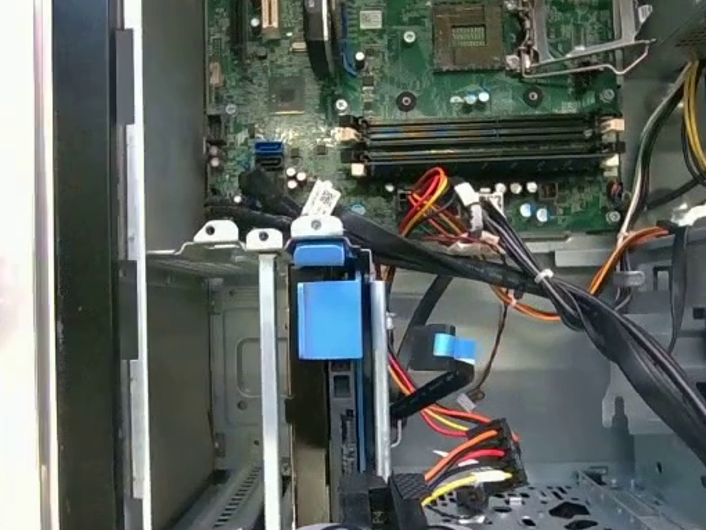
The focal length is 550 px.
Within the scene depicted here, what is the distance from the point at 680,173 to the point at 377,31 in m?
0.202

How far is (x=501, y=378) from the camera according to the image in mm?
336

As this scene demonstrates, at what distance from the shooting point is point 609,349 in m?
0.236

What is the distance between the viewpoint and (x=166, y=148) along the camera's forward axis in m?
0.258

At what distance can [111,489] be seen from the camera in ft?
0.542

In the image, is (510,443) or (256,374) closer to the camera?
(510,443)

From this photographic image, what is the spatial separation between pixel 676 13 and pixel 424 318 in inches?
7.90

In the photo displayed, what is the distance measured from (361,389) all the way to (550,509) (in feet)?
0.528

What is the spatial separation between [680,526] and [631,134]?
218 mm

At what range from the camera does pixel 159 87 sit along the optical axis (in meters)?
0.255

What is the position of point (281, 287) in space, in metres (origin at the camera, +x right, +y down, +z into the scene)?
(-0.025, 0.008, 0.192)

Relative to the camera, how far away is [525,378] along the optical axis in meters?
0.335

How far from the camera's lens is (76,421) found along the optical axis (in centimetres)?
16.7

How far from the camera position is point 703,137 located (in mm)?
336

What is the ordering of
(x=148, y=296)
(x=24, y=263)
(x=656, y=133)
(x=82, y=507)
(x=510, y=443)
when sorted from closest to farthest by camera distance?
1. (x=82, y=507)
2. (x=510, y=443)
3. (x=148, y=296)
4. (x=656, y=133)
5. (x=24, y=263)

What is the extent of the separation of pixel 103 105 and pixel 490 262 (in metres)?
0.189

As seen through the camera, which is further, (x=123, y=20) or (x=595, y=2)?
(x=595, y=2)

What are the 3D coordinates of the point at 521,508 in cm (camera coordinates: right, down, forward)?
(8.9, 12.9, 28.6)

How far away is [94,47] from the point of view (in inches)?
6.90

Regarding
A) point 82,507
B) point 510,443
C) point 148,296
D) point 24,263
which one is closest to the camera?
point 82,507

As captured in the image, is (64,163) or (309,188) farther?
(309,188)

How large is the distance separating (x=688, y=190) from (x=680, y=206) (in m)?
0.011

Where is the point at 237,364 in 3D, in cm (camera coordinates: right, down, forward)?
(-7.1, 6.2, 33.7)
